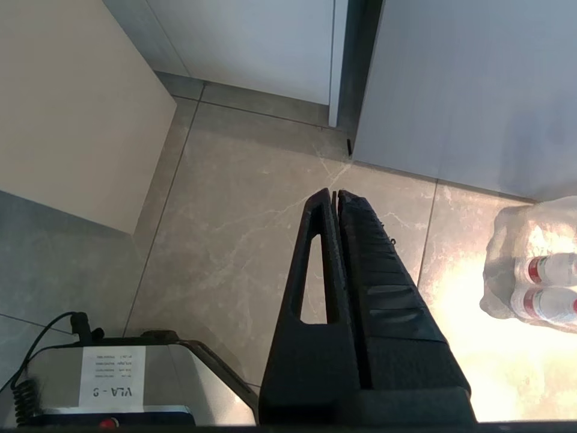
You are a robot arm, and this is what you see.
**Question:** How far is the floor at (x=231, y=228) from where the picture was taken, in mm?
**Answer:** Approximately 871 mm.

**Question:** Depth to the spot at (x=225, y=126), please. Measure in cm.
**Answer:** Approximately 90.9 cm.

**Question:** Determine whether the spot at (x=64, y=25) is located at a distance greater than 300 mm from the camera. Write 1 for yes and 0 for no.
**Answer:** 1

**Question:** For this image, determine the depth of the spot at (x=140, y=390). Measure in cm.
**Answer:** Approximately 58.5 cm.

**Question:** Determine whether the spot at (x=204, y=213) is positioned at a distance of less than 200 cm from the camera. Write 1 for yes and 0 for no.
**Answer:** 1

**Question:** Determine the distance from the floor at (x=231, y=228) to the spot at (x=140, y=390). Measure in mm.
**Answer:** Approximately 380 mm.

